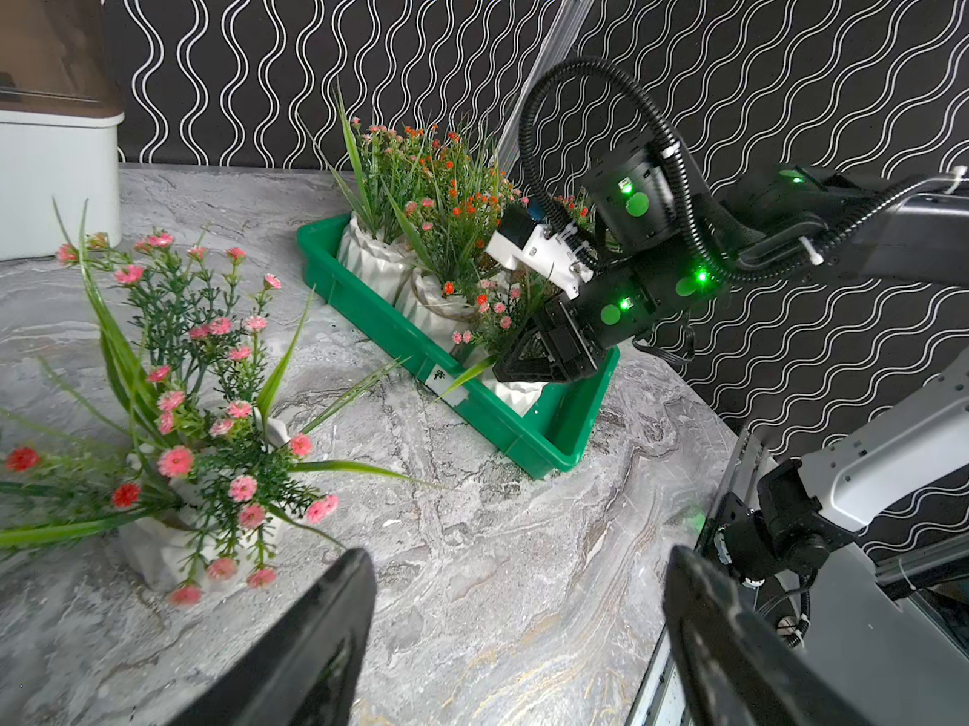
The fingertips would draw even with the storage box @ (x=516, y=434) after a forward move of 0.27m.
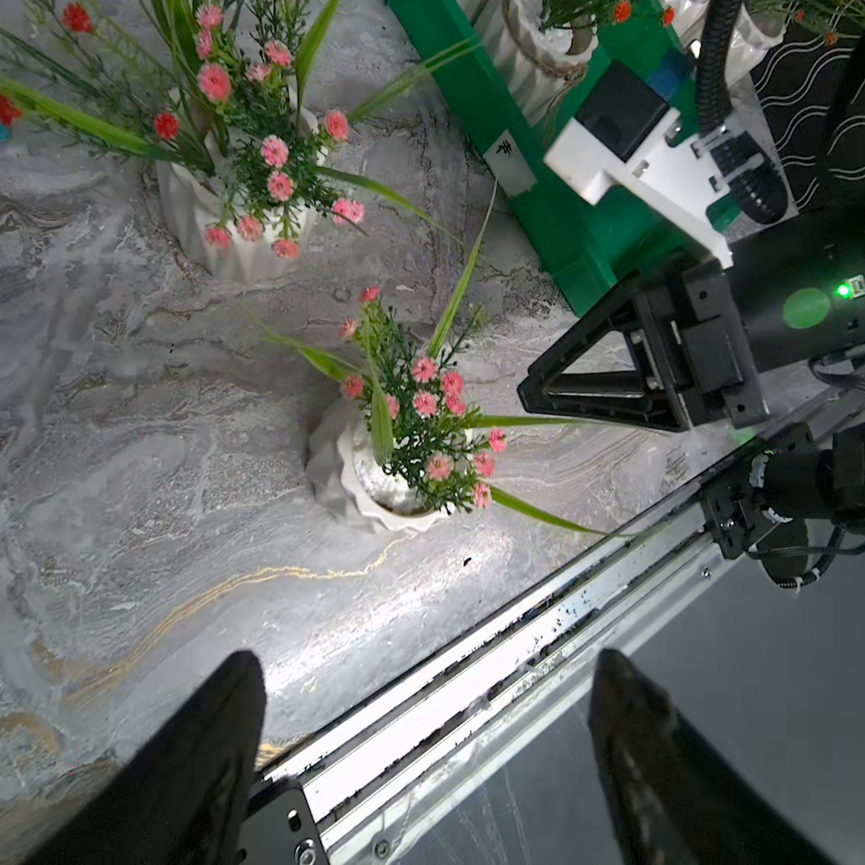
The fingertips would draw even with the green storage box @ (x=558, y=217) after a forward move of 0.35m.
